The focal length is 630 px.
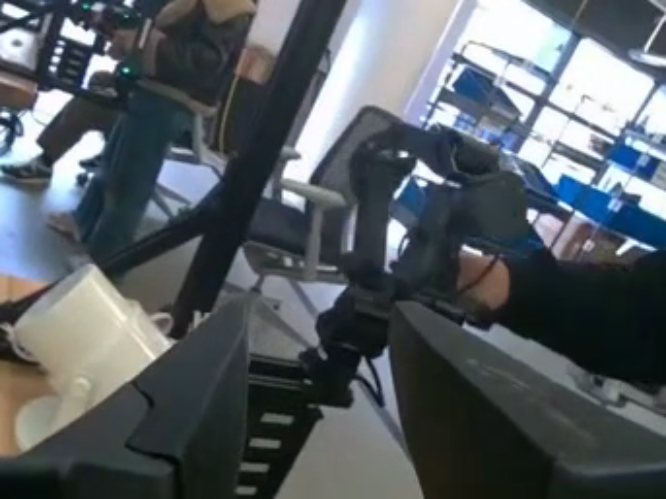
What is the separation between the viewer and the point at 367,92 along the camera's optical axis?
460.4cm

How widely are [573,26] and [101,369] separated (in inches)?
212.21

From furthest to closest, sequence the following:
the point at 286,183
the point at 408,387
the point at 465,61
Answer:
the point at 465,61 → the point at 286,183 → the point at 408,387

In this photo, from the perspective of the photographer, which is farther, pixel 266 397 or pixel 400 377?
pixel 266 397

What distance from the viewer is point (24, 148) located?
121.69 inches

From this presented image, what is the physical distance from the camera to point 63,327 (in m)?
0.519

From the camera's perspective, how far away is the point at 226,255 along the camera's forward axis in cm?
70.1

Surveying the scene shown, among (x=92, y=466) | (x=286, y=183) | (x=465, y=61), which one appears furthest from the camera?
(x=465, y=61)

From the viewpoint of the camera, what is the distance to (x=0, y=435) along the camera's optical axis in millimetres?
563

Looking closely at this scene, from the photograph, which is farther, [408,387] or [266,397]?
[266,397]

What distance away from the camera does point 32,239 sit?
99.22 inches

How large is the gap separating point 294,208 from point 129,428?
2574 mm

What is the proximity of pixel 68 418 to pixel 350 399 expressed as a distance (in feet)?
1.486

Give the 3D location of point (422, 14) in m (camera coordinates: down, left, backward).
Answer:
(-1.680, -0.631, -4.491)

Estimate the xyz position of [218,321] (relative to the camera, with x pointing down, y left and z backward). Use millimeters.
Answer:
(11, 18, -96)

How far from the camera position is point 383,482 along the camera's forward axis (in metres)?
2.280

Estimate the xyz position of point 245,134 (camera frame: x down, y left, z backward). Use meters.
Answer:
(-0.122, 0.094, -0.660)

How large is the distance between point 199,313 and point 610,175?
5219 millimetres

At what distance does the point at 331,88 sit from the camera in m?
4.595

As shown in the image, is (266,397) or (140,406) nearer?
(140,406)

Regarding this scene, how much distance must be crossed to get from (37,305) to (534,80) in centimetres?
502.3

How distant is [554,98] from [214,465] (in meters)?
5.467

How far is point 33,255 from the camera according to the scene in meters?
2.416
